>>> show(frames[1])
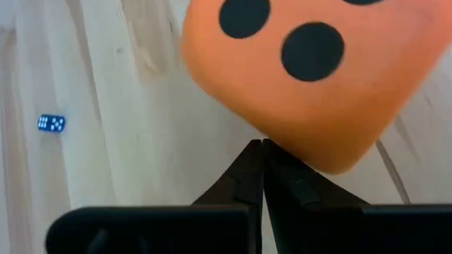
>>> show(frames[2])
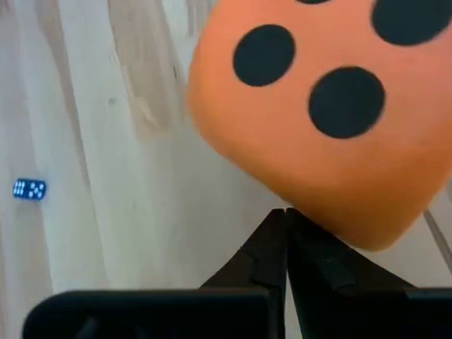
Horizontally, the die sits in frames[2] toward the left.
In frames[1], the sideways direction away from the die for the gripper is right.
